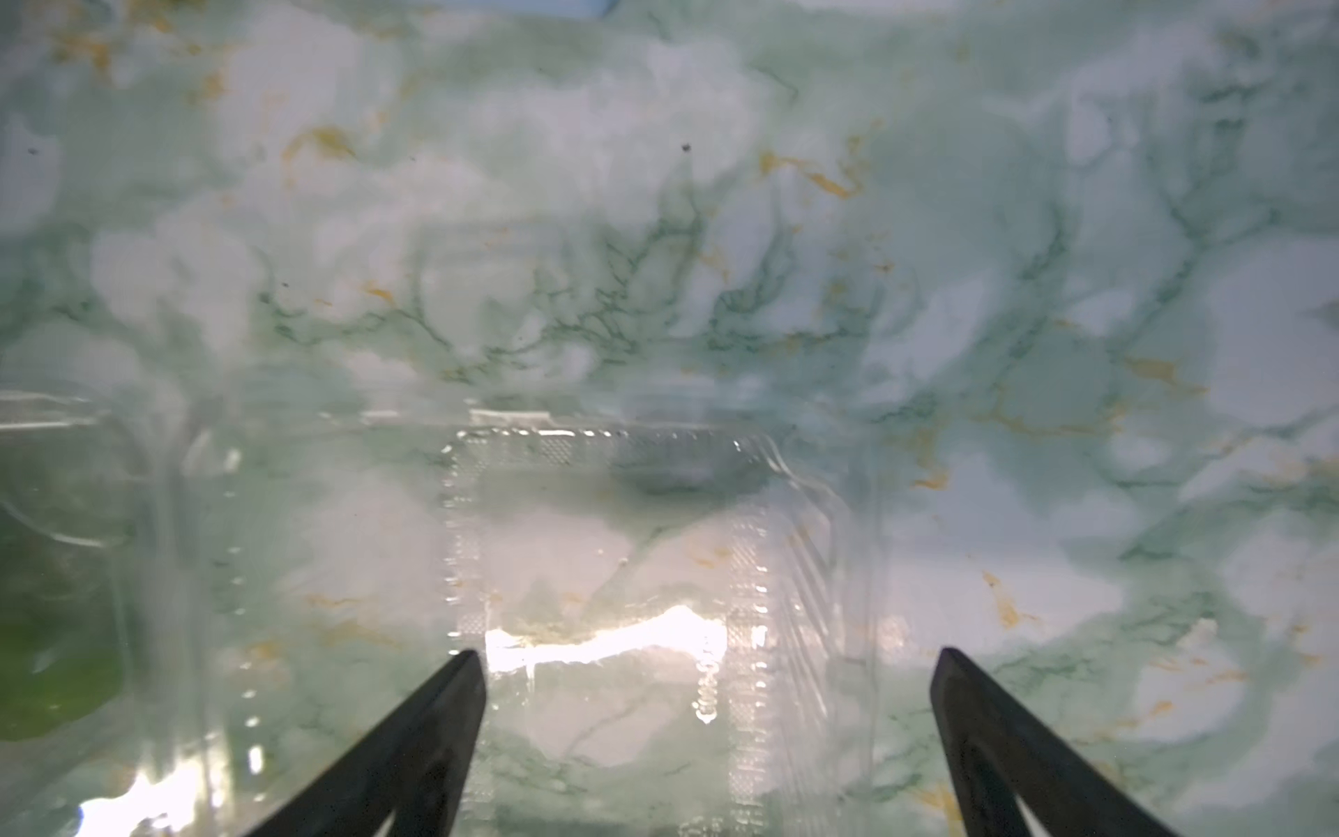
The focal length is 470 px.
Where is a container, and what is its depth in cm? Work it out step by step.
Pixel: (625, 542)
Edges: (212, 603), (870, 607)
Size in pixels = √((870 - 212)² + (607 - 603)²) = 658 px
Actual size ≈ 20.9 cm
Distance = focal length × actual size / size in pixels = 470 × 20.9 / 658 = 14.9 cm
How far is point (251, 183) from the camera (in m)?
0.138
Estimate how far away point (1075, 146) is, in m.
0.121
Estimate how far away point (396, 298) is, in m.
0.138
